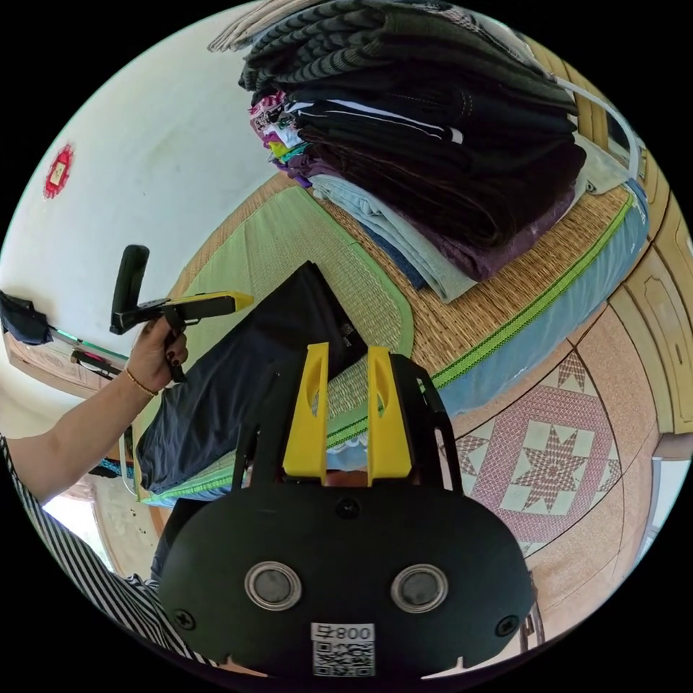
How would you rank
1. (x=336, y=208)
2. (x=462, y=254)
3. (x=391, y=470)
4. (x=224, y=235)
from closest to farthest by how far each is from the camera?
1. (x=391, y=470)
2. (x=462, y=254)
3. (x=336, y=208)
4. (x=224, y=235)

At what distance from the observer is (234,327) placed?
1.438 ft

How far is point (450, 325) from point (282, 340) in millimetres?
283

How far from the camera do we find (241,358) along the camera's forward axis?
40.2 centimetres

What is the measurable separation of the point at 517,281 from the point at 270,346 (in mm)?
424

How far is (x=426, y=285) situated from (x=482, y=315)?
0.09m

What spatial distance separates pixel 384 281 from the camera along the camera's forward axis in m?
0.31

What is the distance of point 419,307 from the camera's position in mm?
277

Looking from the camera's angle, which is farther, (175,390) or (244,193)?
(244,193)

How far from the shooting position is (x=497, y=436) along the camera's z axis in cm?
71.4

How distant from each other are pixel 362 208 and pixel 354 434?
35.3cm

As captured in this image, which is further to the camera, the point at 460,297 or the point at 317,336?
the point at 317,336

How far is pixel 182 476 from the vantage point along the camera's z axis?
381mm

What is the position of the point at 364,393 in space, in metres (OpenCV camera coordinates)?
(0.020, 0.052, 0.269)

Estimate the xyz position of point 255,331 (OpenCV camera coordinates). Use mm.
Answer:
(-197, -48, 403)

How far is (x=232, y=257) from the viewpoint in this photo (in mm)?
607

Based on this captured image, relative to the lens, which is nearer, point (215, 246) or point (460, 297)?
point (460, 297)

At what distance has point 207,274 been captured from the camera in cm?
67.9

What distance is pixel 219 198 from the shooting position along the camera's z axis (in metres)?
0.74

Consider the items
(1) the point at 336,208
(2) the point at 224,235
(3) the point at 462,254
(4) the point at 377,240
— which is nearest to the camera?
(3) the point at 462,254

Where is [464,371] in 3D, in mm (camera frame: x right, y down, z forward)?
(140, 20, 224)

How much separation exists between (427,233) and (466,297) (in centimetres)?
9.9

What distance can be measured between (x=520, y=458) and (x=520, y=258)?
897 mm
